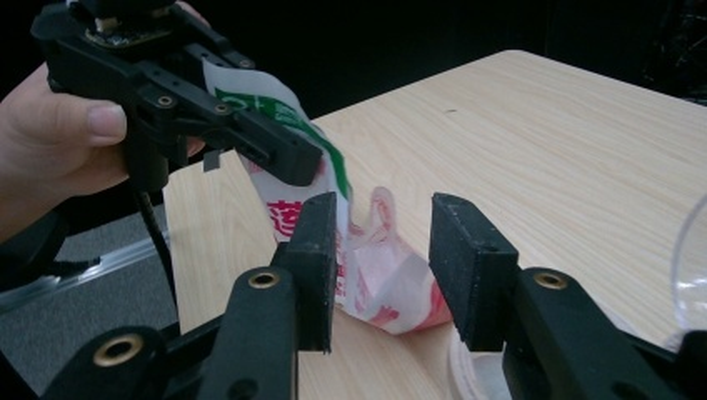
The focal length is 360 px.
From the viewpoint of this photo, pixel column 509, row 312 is 0.075 m away.
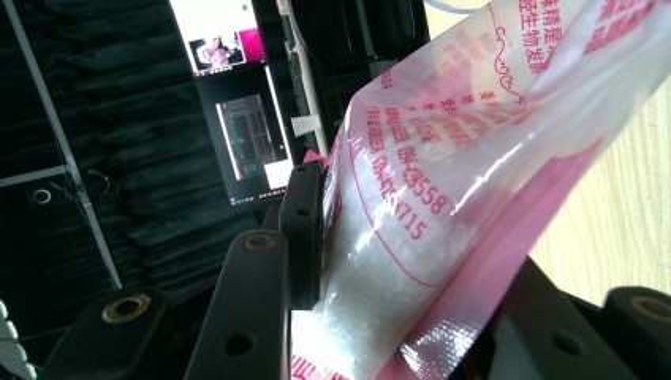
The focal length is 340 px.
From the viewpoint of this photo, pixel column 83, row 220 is 2.292 m away.
